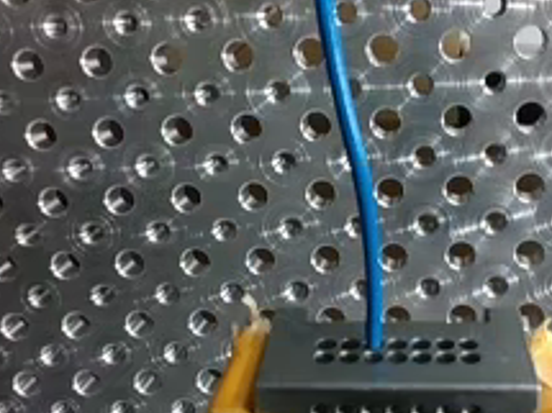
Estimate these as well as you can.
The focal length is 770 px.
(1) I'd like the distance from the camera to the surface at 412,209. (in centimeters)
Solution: about 22.1 centimeters
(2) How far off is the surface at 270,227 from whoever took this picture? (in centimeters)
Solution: about 23.1 centimeters
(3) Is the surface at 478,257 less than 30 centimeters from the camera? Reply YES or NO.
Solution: YES
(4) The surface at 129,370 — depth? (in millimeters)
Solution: about 253 millimeters
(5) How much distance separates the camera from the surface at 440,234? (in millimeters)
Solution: about 221 millimeters
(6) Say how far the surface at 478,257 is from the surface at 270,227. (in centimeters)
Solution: about 6.2 centimeters
